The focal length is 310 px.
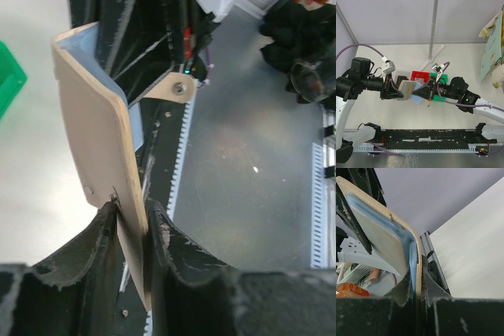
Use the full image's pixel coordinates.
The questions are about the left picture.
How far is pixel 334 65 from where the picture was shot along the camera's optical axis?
0.704 m

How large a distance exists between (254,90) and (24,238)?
1.913 feet

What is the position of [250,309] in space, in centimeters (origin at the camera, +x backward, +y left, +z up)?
(-3.5, -0.9, -1.5)

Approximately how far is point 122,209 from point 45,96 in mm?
415

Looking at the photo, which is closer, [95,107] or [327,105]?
[95,107]

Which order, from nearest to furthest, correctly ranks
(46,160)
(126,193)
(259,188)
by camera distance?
(126,193) → (46,160) → (259,188)

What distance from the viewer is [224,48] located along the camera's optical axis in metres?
0.727

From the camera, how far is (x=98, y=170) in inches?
5.87

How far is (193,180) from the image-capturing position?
58.5 centimetres

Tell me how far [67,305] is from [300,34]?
0.861 m

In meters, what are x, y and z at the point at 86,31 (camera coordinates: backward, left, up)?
(-0.154, 0.042, 0.069)

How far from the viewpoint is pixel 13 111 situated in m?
0.456

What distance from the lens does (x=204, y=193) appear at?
59.0cm

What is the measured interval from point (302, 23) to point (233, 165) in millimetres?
413

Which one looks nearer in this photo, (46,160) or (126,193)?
(126,193)

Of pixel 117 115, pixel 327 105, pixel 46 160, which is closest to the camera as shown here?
pixel 117 115

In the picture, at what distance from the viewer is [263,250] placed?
0.623 metres

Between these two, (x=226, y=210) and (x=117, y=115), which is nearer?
(x=117, y=115)

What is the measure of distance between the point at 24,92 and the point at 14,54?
0.069 meters

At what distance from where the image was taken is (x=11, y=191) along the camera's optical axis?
426 mm

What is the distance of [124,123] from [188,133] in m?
0.504

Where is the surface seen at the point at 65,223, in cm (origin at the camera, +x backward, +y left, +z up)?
(-45.3, 15.3, -8.3)

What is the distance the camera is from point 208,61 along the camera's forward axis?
2.259 feet
